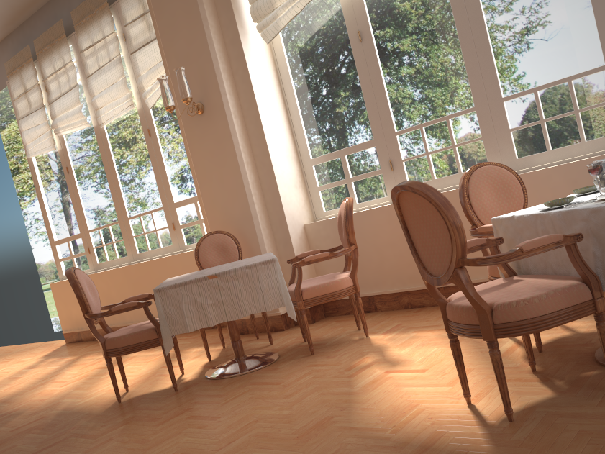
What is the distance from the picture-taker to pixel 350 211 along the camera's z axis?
4.18 meters

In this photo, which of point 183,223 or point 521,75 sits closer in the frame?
point 521,75

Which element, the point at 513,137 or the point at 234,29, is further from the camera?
the point at 234,29

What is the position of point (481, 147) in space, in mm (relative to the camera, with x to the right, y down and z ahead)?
(1228, -547, 4434)

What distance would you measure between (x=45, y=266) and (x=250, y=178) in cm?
1020

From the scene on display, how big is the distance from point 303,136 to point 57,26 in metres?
3.64

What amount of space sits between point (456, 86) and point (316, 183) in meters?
1.43

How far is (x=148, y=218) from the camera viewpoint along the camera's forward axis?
6.85 meters

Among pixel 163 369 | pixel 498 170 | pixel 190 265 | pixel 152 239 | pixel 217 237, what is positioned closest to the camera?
pixel 498 170

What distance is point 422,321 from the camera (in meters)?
4.29

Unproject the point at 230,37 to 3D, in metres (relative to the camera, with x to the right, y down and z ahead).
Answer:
(-0.58, -1.53, 5.19)

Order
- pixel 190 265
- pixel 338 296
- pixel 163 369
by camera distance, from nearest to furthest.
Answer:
1. pixel 338 296
2. pixel 163 369
3. pixel 190 265

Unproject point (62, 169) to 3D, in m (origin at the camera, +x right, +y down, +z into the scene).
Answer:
(-2.92, -0.70, 7.72)

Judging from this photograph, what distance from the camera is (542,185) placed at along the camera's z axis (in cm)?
407

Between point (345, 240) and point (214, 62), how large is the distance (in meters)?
1.95

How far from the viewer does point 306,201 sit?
540 cm

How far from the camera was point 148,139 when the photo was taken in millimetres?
6598

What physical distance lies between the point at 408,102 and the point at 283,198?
1240 millimetres

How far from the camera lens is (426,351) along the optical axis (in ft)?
11.5

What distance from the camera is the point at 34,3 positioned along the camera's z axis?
291 inches

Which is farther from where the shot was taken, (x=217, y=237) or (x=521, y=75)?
(x=217, y=237)

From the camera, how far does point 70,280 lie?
4.03 meters

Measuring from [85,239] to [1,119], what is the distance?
7.68 meters
